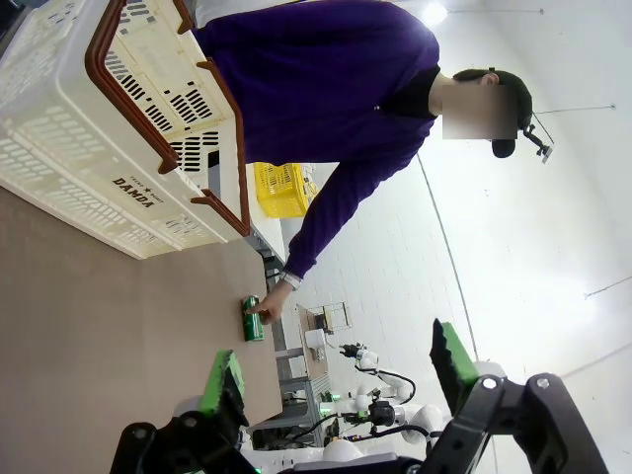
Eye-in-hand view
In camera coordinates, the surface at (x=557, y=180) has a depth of 13 feet.
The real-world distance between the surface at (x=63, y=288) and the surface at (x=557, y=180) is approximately 16 feet.
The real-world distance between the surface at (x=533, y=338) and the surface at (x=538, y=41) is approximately 14 feet.
